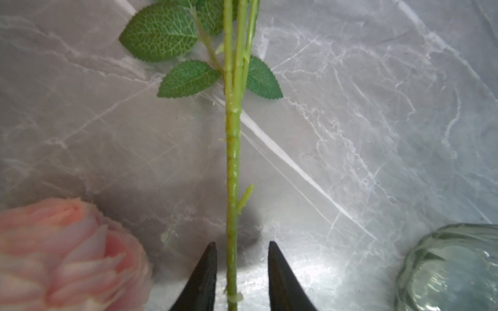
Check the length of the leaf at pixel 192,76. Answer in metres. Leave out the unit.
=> 0.030
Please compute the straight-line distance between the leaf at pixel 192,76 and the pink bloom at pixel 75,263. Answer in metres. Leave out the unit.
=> 0.086
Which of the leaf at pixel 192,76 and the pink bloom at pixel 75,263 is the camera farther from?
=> leaf
